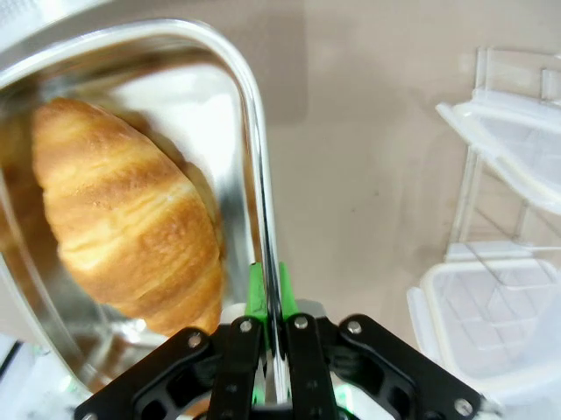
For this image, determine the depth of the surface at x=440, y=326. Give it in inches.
9.0in
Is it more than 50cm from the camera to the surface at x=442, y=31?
Nope
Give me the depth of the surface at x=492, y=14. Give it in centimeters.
20.2cm
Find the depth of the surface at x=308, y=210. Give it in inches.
11.7in
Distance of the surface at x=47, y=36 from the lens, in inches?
9.0in
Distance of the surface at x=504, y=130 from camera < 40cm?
Yep
